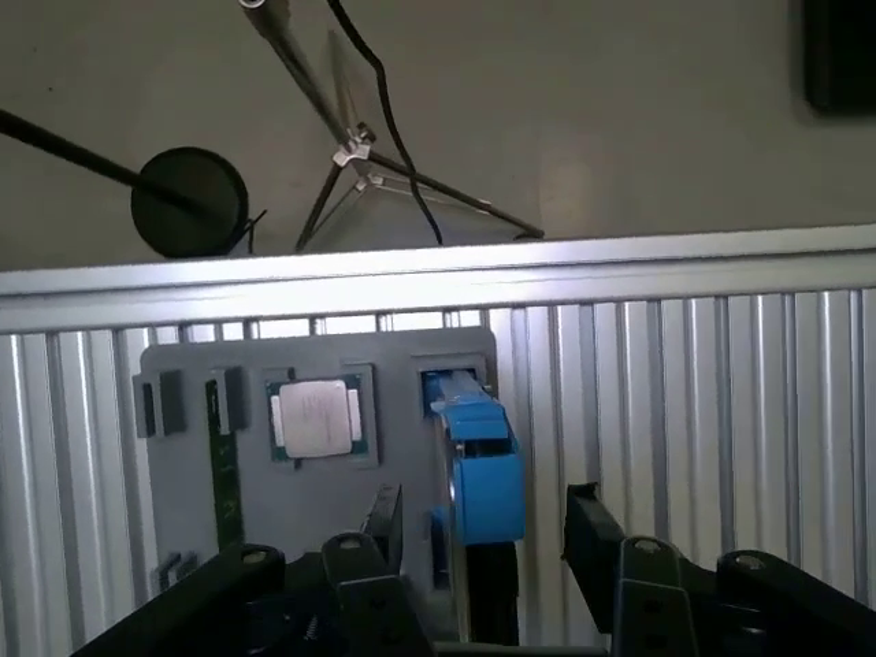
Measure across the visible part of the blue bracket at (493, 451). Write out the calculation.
Actual size ~ 2.0 cm
Endpoints: (454, 460), (518, 446)
Size in pixels = sqrt((518 - 454)**2 + (460 - 446)**2) = 66 px
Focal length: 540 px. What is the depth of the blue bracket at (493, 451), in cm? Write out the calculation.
Distance = focal length * actual size / size in pixels = 540 * 2.0 / 66 = 16.4 cm
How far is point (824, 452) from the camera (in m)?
0.319
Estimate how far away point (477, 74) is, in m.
1.127
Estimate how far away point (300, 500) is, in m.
0.313
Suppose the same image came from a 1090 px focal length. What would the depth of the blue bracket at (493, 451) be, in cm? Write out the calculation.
Distance = focal length * actual size / size in pixels = 1090 * 2.0 / 66 = 33.0 cm
